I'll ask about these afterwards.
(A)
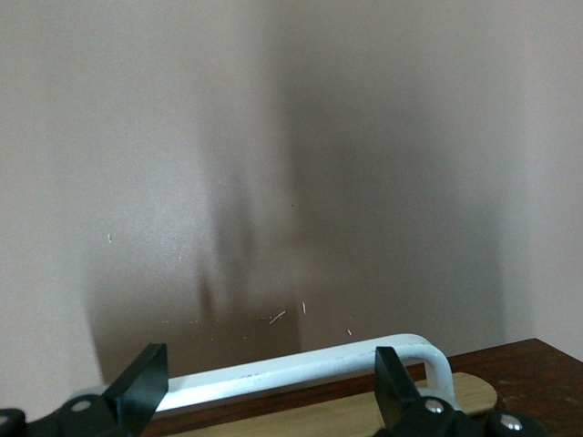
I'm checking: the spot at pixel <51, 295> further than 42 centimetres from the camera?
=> nope
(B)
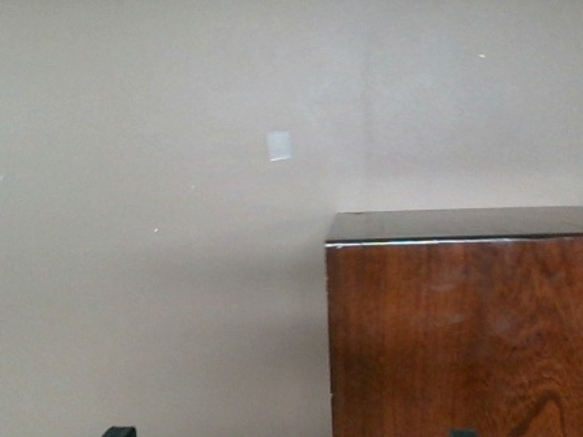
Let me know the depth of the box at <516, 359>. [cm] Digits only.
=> 35.5
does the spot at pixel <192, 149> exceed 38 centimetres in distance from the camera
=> yep
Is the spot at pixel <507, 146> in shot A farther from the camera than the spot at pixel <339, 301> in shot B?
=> nope
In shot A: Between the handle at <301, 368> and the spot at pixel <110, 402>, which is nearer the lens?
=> spot at pixel <110, 402>
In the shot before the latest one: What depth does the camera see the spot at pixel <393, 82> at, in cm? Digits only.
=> 29.1
